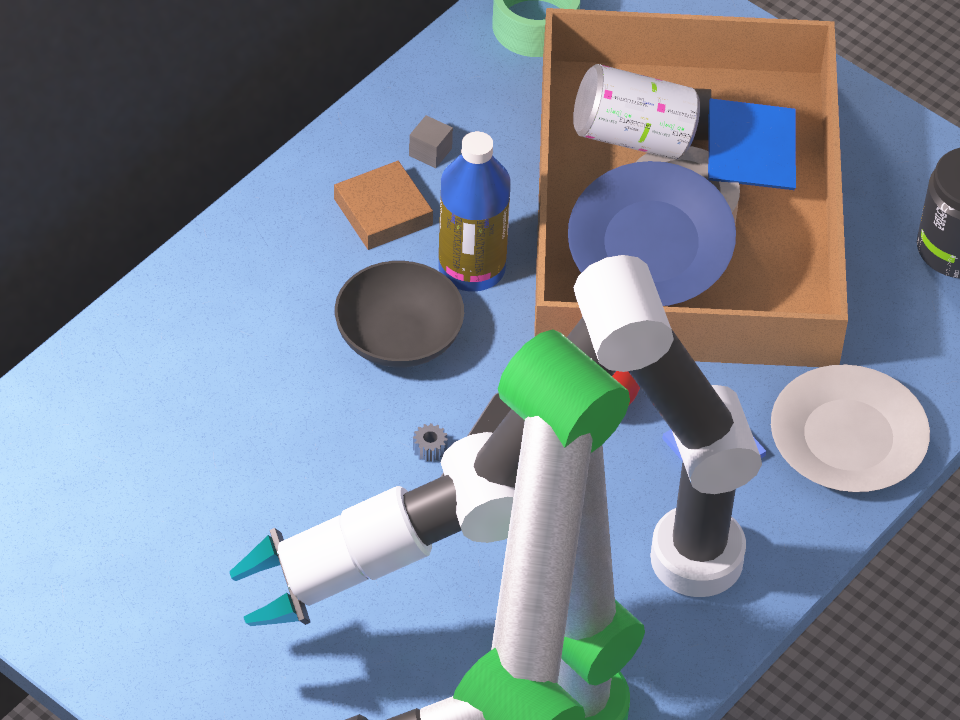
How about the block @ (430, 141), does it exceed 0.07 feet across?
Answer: yes
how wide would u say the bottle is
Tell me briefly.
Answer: The bottle is approximately 0.2 feet in width.
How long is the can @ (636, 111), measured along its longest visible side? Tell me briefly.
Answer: Tip to tip, the can @ (636, 111) measures about 0.4 feet.
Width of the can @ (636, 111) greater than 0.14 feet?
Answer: yes
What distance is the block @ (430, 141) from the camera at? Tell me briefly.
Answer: In camera coordinates, the block @ (430, 141) has a depth of 10.9 feet.
